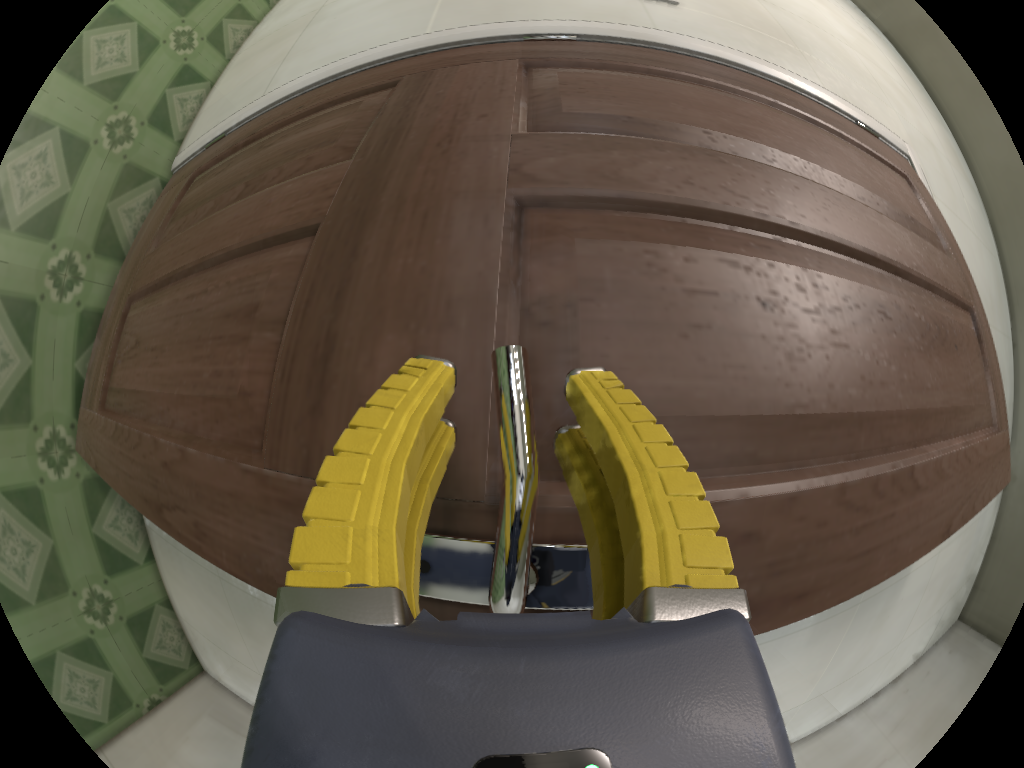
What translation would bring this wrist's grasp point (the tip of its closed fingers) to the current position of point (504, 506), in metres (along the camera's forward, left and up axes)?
(-0.021, 0.001, -0.035)

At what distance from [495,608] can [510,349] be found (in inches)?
4.35

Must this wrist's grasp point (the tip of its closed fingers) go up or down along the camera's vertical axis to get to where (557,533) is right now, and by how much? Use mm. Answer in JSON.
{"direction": "down", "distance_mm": 73}

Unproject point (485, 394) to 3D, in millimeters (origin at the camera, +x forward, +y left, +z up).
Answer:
(204, 16, -6)

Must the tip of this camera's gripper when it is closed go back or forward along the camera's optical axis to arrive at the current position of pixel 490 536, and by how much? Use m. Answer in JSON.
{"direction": "forward", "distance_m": 0.035}

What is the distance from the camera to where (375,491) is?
0.236ft

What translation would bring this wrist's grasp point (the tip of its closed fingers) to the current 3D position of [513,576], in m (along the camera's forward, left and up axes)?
(-0.030, -0.002, -0.063)

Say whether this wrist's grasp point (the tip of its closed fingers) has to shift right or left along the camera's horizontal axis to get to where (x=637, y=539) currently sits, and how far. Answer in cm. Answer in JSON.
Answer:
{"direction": "right", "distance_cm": 3.1}

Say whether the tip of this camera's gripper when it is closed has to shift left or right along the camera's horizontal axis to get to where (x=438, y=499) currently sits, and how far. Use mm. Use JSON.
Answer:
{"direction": "left", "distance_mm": 42}

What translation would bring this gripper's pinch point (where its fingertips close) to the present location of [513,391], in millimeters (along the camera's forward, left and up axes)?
(-8, -2, 9)

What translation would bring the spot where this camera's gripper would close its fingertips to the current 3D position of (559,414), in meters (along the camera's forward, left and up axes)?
(0.057, -0.031, -0.006)

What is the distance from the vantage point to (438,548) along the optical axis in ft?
0.581

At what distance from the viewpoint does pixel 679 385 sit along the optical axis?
19.7cm

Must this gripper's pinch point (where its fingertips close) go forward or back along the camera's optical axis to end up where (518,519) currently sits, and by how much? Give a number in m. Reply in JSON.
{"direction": "back", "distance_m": 0.025}

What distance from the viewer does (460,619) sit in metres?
0.049

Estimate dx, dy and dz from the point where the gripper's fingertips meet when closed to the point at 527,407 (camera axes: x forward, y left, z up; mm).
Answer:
(-9, -8, 3)

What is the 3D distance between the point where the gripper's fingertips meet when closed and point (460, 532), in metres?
0.089

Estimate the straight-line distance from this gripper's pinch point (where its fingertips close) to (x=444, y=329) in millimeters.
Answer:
97
